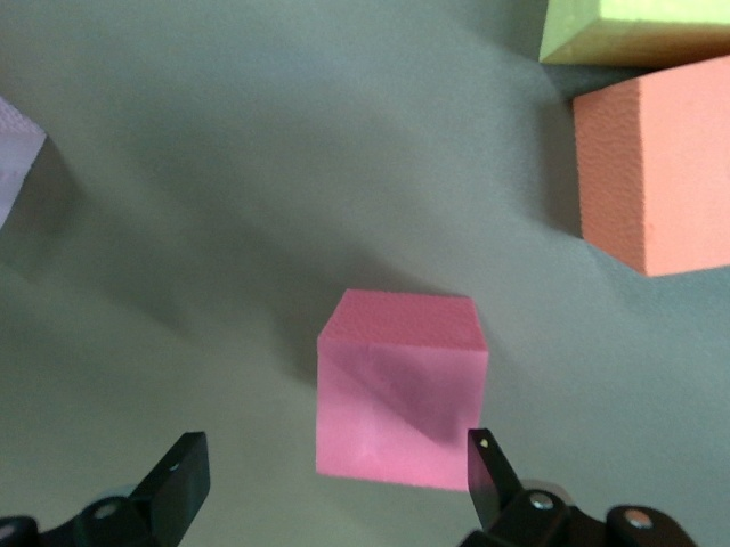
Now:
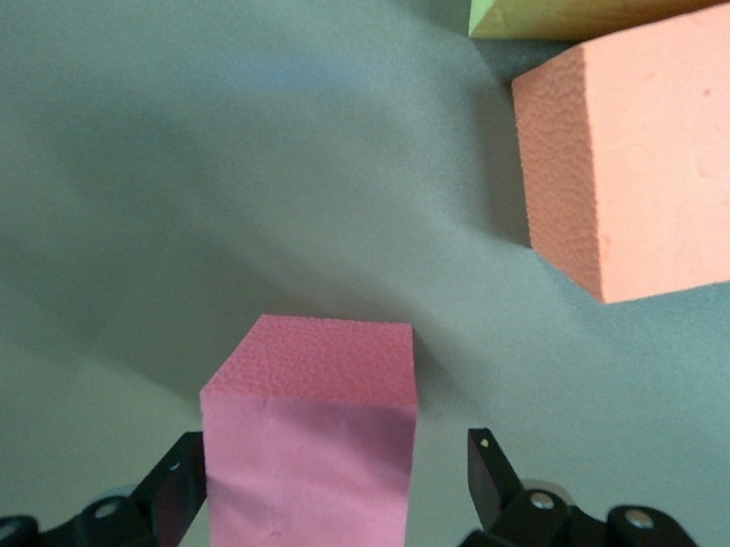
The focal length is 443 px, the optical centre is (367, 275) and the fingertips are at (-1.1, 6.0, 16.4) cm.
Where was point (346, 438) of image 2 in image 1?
[429, 377]
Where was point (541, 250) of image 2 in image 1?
[591, 239]
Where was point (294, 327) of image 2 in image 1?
[377, 298]
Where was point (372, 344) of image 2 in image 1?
[443, 311]
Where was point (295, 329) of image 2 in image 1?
[378, 300]
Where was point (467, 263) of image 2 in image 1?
[526, 250]
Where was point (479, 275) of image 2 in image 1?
[536, 260]
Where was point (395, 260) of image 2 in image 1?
[464, 245]
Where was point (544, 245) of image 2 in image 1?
[595, 235]
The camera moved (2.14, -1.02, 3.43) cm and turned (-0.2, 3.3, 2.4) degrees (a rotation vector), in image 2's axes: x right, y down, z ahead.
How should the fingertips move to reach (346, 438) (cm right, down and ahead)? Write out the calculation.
In image 1: (429, 377)
Lens distortion: small
Without the rotation = (429, 377) rotated by (0.2, -3.3, -2.4) degrees = (407, 373)
Disparity in y = 373 - 438 = -65 px
Pixels from centre = 373 - 275 = 98 px
Depth = (focal length * move down - pixels from centre * move ahead) / disparity = (443 * (-1.02) - 98 * 3.43) / (-65) = (-451.86 - 336.14) / (-65) = -788 / (-65) = 12.1 cm
Right of the camera = (x - centre x) * depth / focal length = (346 - 367) * 12.1 / 443 = -0.6 cm
Down from the camera = (y - centre y) * depth / focal length = (438 - 275) * 12.1 / 443 = 4.5 cm
Offset = (right, down, depth) - fingertips = (-0.6, 4.5, 12.1) - (-1.1, 6.0, 16.4) = (0.5, -1.5, -4.3) cm
Would closing now pinch that exact spot? no
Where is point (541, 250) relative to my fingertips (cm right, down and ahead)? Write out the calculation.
In image 1: (591, 239)
Lens distortion: small
Without the rotation = (591, 239) rotated by (0.2, -3.3, -2.4) degrees = (558, 230)
Disparity in y = 230 - 250 = -20 px
Pixels from centre = 230 - 275 = -45 px
Depth = (focal length * move down - pixels from centre * move ahead) / disparity = (443 * (-1.02) - (-45) * 3.43) / (-20) = (-451.86 - (-154.35)) / (-20) = -297.51 / (-20) = 14.9 cm
Right of the camera = (x - centre x) * depth / focal length = (541 - 367) * 14.9 / 443 = 5.9 cm
Down from the camera = (y - centre y) * depth / focal length = (250 - 275) * 14.9 / 443 = -0.8 cm
Offset = (right, down, depth) - fingertips = (5.9, -0.8, 14.9) - (-1.1, 6.0, 16.4) = (7.0, -6.8, -1.5) cm
Would closing now pinch that exact spot? no
